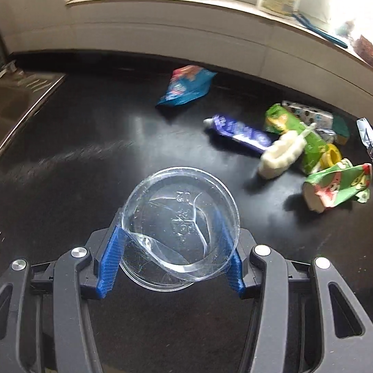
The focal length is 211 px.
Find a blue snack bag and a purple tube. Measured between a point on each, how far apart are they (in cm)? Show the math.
Blue snack bag: pixel (184, 85), depth ≈ 35.5 cm
Purple tube: pixel (239, 135), depth ≈ 29.2 cm
Offset in the image plane ≈ 12.1 cm
Depth offset = 35.5 - 29.2 = 6.3 cm
Distance = sqrt(offset in the image plane^2 + depth offset^2) = sqrt(12.1^2 + 6.3^2) = 13.6 cm
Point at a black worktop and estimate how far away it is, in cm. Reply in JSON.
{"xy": [85, 197], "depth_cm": 24.5}
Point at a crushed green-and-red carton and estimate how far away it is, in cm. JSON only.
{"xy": [338, 184], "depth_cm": 21.9}
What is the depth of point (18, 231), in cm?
21.3
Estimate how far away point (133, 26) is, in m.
0.373
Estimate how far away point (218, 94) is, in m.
0.355
